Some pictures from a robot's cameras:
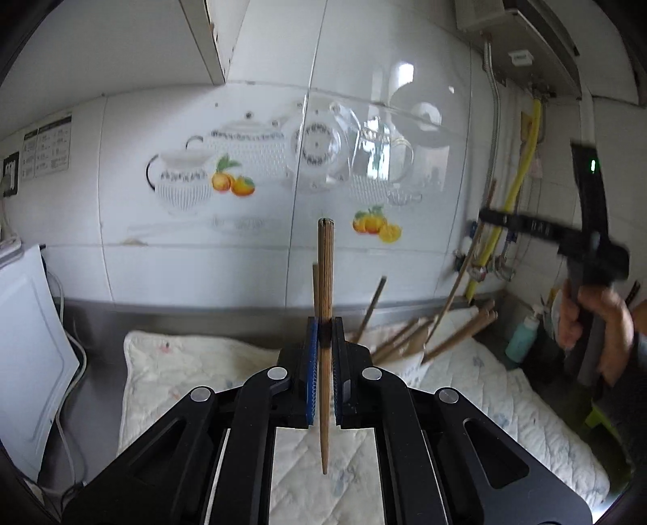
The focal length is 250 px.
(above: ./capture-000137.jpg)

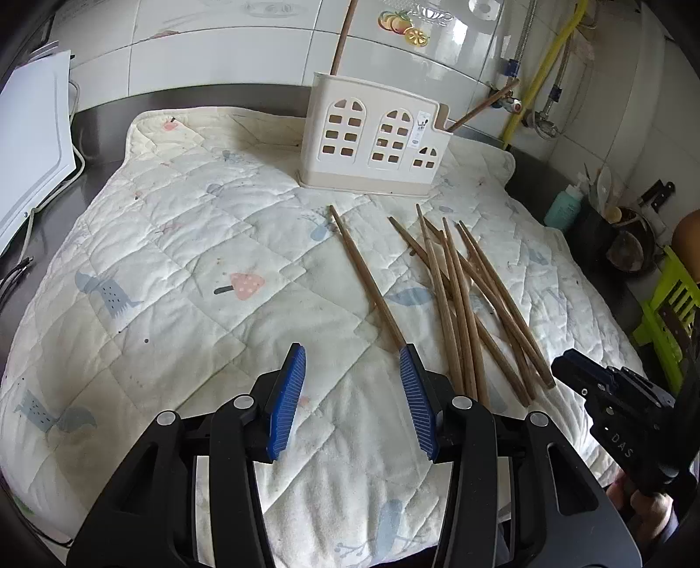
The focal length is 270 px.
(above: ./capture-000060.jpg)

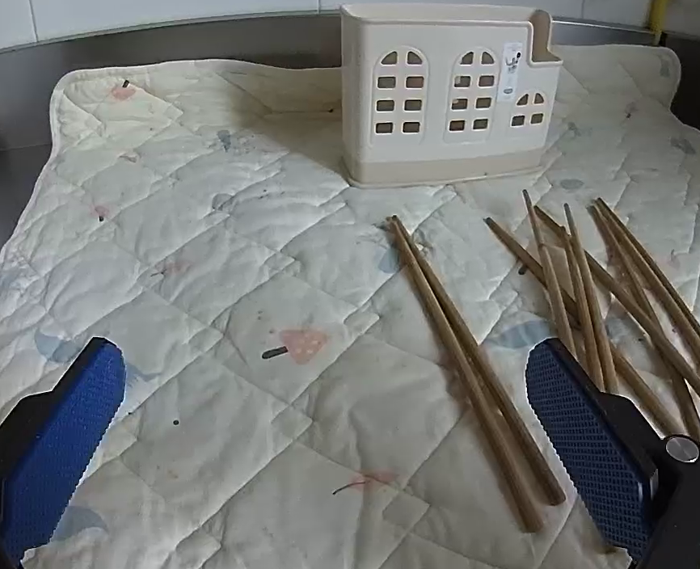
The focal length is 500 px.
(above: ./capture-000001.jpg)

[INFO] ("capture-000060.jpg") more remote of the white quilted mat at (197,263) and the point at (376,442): the white quilted mat at (197,263)
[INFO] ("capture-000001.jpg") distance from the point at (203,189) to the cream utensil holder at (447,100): 22 cm
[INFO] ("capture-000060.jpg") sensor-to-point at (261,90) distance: 33 cm
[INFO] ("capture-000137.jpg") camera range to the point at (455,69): 34 cm
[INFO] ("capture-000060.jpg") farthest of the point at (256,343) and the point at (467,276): the point at (467,276)
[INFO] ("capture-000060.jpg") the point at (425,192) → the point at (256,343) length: 33 cm
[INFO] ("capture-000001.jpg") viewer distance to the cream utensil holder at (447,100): 37 cm
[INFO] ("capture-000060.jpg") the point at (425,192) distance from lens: 38 cm
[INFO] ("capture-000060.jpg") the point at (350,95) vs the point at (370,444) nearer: the point at (370,444)
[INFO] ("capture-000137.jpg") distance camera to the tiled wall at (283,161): 34 cm
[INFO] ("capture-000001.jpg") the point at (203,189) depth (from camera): 41 cm
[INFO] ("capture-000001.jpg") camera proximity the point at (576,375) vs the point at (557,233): the point at (576,375)
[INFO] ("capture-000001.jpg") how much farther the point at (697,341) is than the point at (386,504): 6 cm
